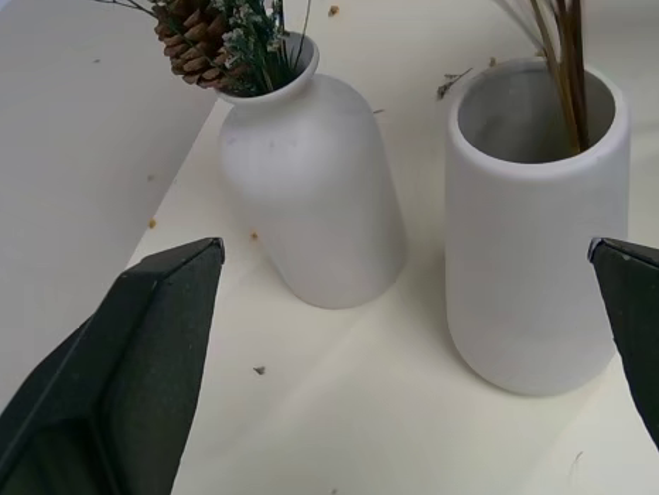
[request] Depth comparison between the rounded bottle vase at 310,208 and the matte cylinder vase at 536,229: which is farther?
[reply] My answer is the rounded bottle vase.
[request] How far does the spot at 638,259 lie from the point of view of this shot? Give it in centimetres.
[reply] 8.6 cm or so.
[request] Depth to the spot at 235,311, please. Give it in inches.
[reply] 12.1 in, roughly.
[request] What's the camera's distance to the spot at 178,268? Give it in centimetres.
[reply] 8.3 cm or so.
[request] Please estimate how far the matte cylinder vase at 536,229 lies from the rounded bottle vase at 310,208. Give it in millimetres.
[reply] That's roughly 95 mm.
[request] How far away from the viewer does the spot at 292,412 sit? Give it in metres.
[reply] I'd estimate 0.265 m.
